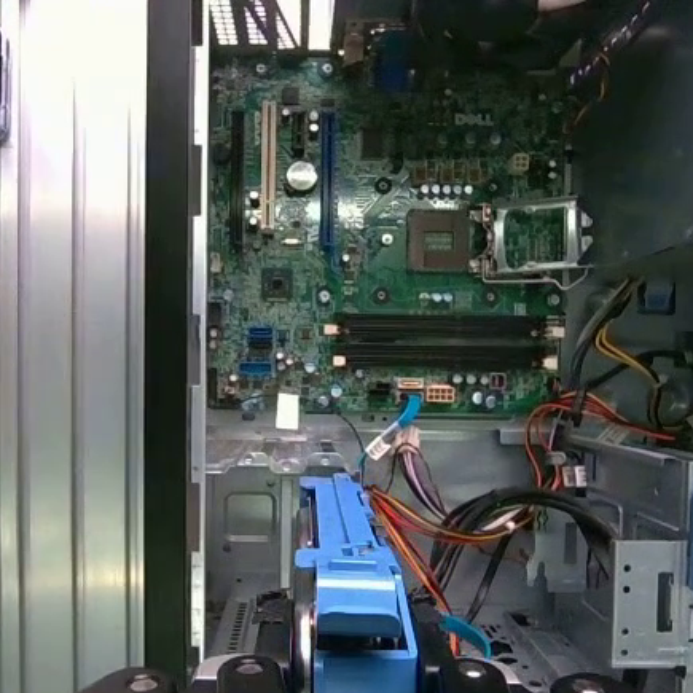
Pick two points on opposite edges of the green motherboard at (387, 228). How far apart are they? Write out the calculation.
Physical size ~ 22.0 cm
Edges: (382, 411), (391, 89)
Apparent size = sqrt((391 - 382)**2 + (411 - 89)**2) = 322 px
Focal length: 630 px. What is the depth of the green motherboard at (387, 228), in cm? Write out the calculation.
Distance from the camera = focal length * physical size / apparent size = 630 * 22.0 / 322 = 43.0 cm
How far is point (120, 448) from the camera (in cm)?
45.7
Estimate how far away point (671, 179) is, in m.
0.319
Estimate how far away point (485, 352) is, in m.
0.428
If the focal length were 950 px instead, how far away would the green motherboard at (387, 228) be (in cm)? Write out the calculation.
Distance from the camera = focal length * physical size / apparent size = 950 * 22.0 / 322 = 64.9 cm
